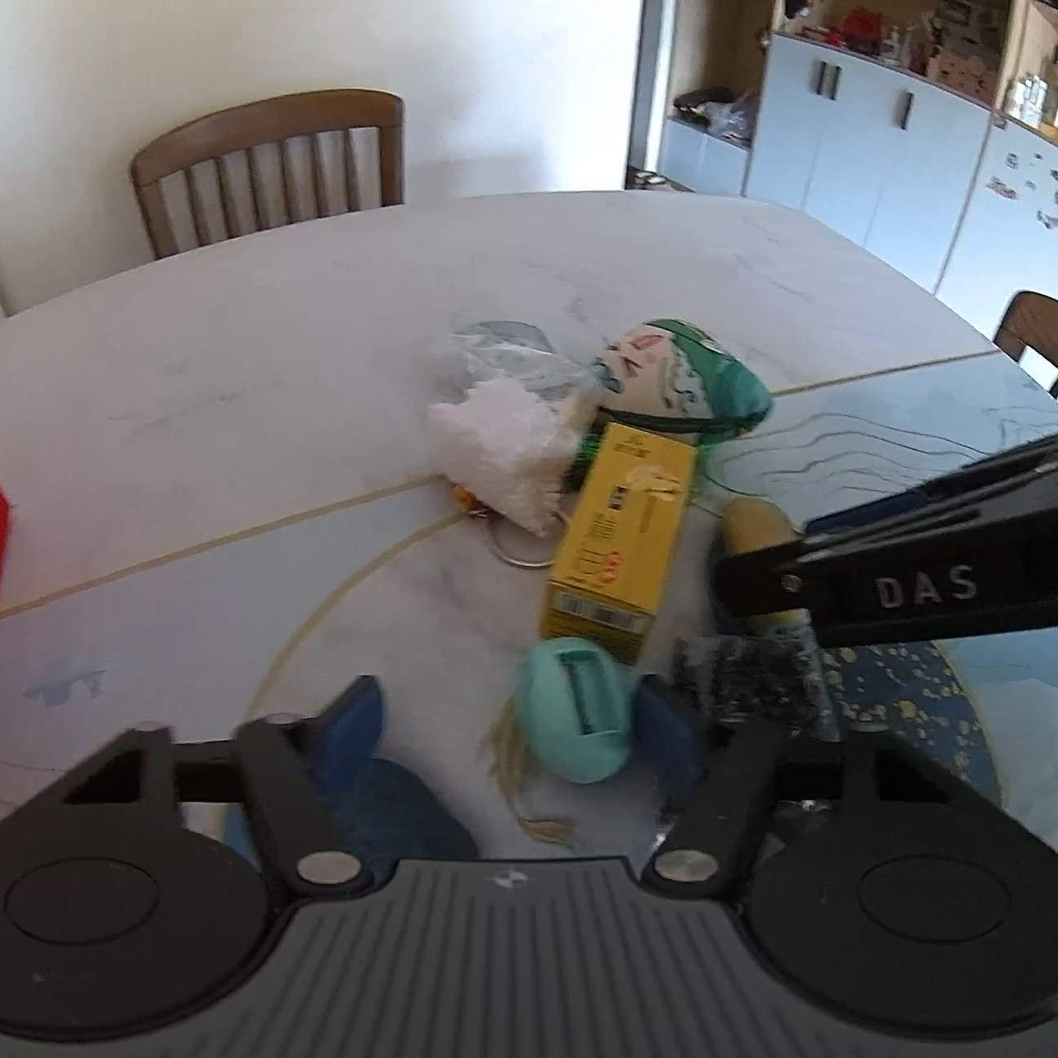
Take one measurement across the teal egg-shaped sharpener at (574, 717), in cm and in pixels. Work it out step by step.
Real size ≈ 3.8 cm
Edges: (574, 637), (574, 783)
Size in pixels = 783 − 637 = 146 px
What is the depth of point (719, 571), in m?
0.184
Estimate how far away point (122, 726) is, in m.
0.156
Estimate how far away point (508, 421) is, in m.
0.193
